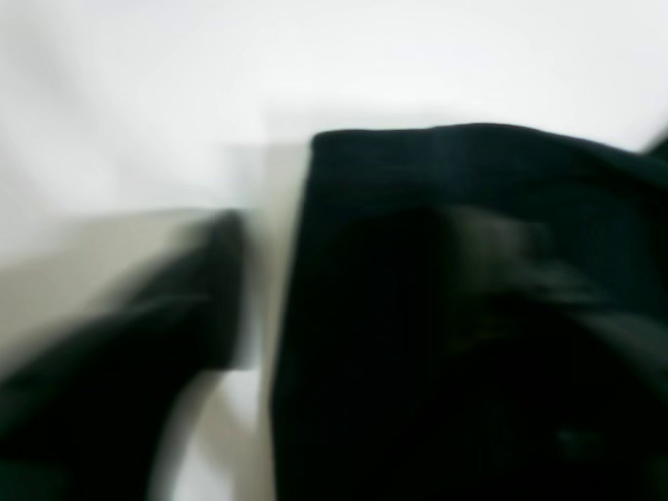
How far off is pixel <203, 186> from whoever took this picture? I need it in centimeters. No need to be exact. Answer: ~14 cm.
I'd like the distance from the camera to pixel <181, 119>. I need it in centimeters. No need to be exact. Answer: ~14 cm.
depth from camera for pixel <283, 371>
I need it in centimeters. No need to be exact. Answer: ~12 cm.
